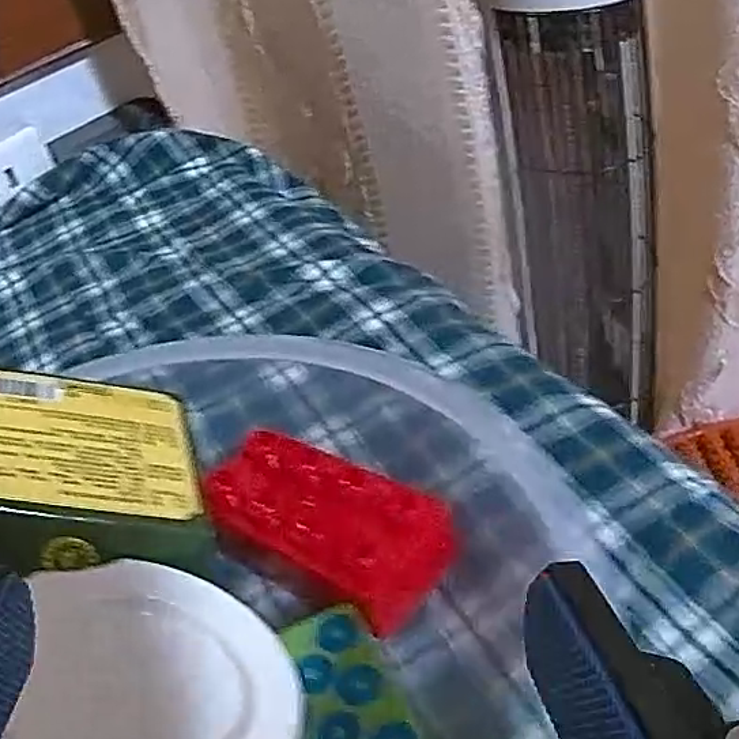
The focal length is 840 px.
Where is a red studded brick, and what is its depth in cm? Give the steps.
Pixel: (335, 520)
Opposite edges: (293, 574), (363, 465)
Size in pixels = √((363 − 293)² + (574 − 465)²) = 130 px
Real size ≈ 3.2 cm
Depth = focal length × real size ÷ size in pixels = 840 × 3.2 ÷ 130 = 20.7 cm
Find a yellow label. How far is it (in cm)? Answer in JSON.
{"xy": [76, 472], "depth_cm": 19.3}
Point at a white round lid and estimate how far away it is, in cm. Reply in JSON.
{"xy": [165, 704], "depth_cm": 15.4}
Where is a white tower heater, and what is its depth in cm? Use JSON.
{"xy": [566, 105], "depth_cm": 51.3}
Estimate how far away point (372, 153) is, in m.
0.510
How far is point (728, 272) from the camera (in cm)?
76.3
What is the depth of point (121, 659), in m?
0.159
